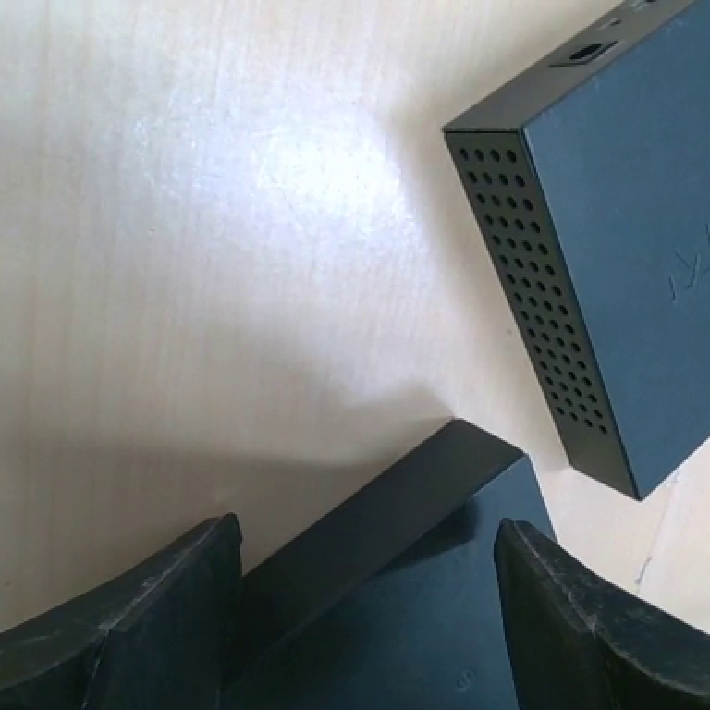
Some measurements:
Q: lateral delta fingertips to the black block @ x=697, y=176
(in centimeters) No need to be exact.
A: 7 cm right
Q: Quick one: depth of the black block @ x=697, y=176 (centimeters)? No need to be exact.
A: 15 cm
